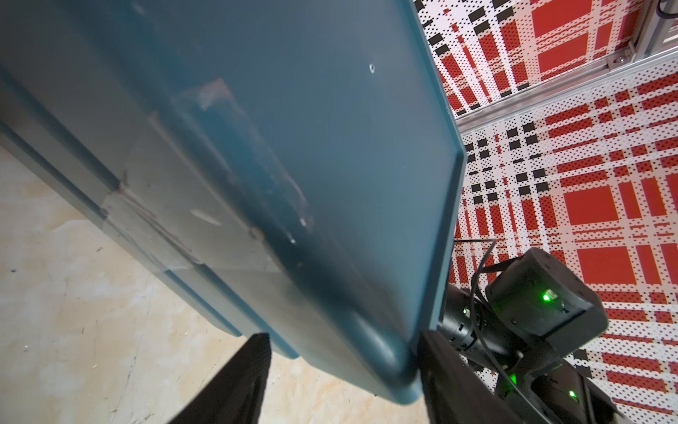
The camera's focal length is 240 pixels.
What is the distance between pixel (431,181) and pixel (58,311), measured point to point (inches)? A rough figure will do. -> 11 inches
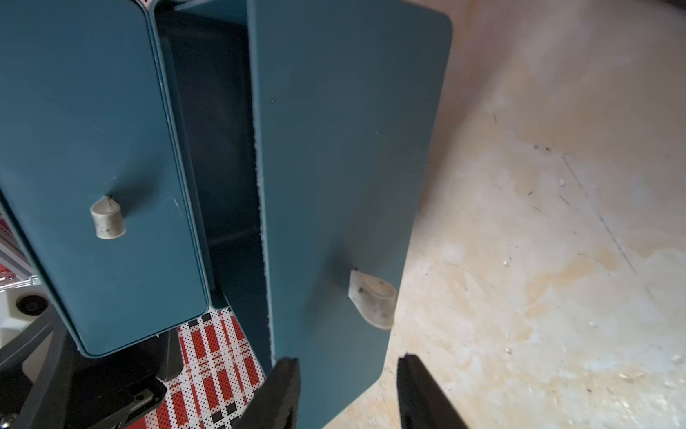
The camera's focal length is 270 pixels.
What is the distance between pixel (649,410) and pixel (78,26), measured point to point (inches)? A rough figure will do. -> 12 inches
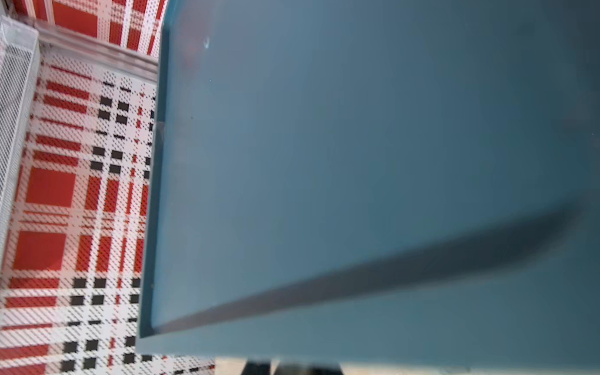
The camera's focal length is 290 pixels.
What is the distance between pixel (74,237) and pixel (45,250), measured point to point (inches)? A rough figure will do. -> 2 inches
